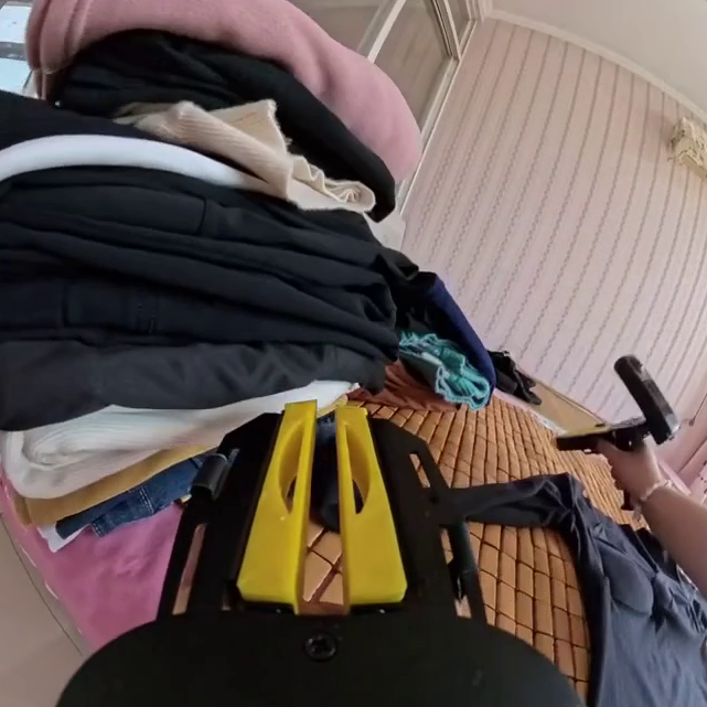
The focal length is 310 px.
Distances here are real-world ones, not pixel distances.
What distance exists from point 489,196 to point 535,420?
4.882 feet

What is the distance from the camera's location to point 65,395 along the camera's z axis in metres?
0.10

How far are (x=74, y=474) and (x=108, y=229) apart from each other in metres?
0.14

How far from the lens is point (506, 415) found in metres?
0.74

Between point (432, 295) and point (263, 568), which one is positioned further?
point (432, 295)

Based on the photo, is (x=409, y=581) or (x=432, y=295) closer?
(x=409, y=581)

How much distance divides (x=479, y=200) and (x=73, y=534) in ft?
7.09

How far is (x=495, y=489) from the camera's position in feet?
1.16

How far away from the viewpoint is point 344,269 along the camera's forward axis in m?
0.21

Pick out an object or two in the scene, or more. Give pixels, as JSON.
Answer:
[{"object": "black long sleeve", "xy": [649, 635]}]

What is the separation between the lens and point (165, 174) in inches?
5.09

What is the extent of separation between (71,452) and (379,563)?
16.3cm

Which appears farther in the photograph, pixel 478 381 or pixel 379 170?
pixel 478 381

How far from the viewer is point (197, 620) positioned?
3.9 centimetres

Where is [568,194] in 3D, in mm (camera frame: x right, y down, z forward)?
(1290, -999, 1527)

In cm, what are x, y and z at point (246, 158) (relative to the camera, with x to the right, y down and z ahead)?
(-5.7, -11.2, 15.3)

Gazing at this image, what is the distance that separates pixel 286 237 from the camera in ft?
0.59

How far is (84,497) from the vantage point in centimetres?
14.8
